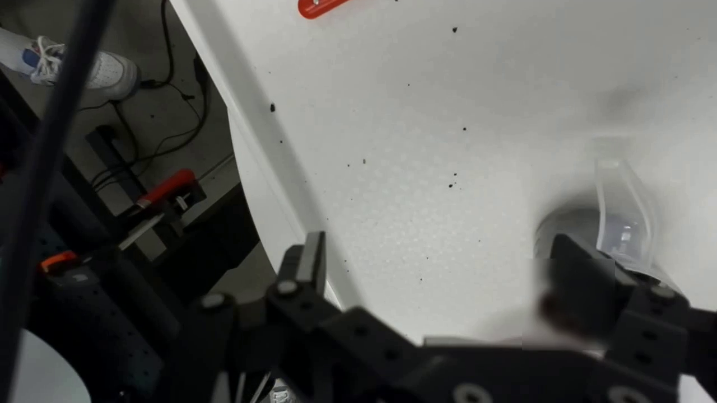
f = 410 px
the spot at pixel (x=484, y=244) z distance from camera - 34.3 cm
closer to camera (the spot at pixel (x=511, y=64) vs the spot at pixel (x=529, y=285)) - the spot at pixel (x=511, y=64)
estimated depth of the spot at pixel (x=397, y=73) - 29.6 cm
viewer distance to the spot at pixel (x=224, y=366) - 8.6 cm
